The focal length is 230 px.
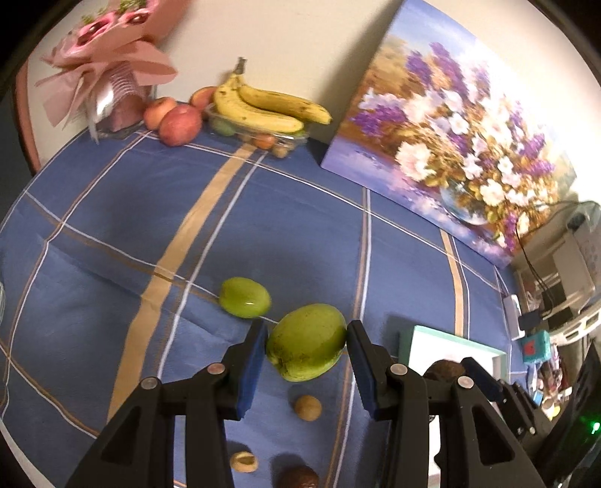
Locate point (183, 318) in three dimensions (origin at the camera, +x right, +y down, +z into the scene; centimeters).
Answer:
(-11.9, 5.4, 20.1)

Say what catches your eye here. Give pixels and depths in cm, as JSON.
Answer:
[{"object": "smooth firm green mango", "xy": [306, 347], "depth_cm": 10.0}, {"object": "blue checked worktop", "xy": [112, 232], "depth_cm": 20.9}]

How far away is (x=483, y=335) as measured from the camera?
0.33m

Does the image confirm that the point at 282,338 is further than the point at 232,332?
No

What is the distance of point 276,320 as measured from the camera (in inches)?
9.23

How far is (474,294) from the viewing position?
0.37m

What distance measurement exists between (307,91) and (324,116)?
0.288ft

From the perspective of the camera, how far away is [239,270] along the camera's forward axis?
0.25 meters

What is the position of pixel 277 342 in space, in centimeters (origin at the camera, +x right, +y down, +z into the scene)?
(-1.2, 3.7, 10.3)

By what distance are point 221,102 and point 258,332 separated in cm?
37.3

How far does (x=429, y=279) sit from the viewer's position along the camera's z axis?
341mm

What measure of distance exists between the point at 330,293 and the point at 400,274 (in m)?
0.12

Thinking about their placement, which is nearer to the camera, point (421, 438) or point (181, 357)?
point (421, 438)

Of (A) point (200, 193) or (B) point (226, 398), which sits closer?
(B) point (226, 398)

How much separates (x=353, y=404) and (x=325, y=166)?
1.225ft

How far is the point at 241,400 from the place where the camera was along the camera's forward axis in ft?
0.21

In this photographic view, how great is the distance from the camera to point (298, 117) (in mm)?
330

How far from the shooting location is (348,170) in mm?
388
